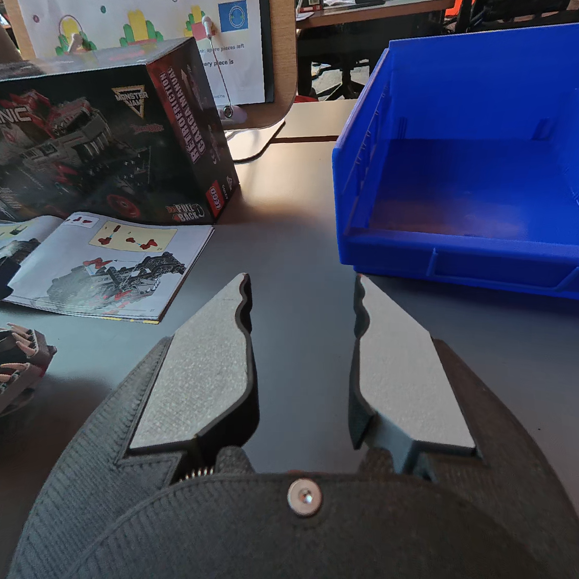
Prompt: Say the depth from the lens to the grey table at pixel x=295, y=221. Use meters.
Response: About 0.304 meters.

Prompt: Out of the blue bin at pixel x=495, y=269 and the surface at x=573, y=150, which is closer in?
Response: The blue bin at pixel x=495, y=269.

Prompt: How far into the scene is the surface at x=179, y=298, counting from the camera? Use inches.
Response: About 10.0 inches.

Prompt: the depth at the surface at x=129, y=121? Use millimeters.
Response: About 254 millimeters.

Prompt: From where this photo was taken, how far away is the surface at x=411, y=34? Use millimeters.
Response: About 1278 millimeters.

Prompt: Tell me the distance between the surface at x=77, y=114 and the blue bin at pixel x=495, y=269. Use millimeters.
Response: About 349 millimeters.

